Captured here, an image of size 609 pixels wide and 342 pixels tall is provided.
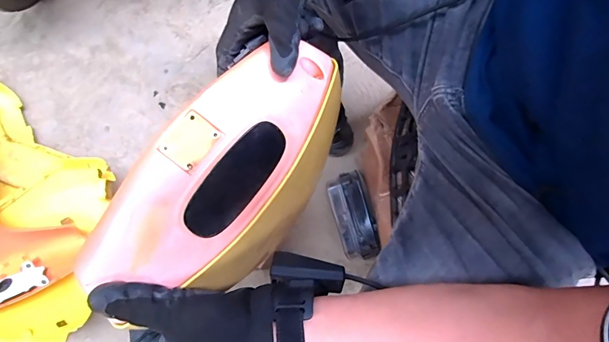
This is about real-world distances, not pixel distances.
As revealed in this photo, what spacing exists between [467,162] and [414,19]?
183mm

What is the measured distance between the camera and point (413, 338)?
10.05 inches

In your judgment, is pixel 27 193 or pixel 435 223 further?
pixel 27 193

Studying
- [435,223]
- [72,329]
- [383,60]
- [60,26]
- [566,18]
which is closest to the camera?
[566,18]

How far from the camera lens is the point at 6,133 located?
0.809m

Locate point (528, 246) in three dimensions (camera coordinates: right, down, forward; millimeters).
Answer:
(205, 69, 327)

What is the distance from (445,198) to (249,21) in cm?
27.8

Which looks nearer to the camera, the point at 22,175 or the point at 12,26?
the point at 22,175

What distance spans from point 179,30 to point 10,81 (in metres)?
0.425

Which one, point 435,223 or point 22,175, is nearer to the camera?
point 435,223

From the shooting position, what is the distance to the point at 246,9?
1.108ft

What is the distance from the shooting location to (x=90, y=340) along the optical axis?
0.737 m

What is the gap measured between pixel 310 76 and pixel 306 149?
73 mm

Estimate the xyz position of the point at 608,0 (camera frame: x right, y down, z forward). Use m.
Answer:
(0.157, -0.088, 0.186)

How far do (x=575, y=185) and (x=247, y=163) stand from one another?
0.249 metres

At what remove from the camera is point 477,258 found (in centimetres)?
33.4

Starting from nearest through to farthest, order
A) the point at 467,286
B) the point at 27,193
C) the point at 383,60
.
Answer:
the point at 467,286 < the point at 383,60 < the point at 27,193

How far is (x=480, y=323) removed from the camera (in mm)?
249

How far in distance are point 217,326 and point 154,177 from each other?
0.429 feet

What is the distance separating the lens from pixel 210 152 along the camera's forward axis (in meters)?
0.309

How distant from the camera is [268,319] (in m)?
0.275

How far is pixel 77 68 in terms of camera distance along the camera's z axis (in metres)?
0.877

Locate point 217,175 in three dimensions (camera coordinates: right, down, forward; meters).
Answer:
(-0.076, 0.004, 0.309)
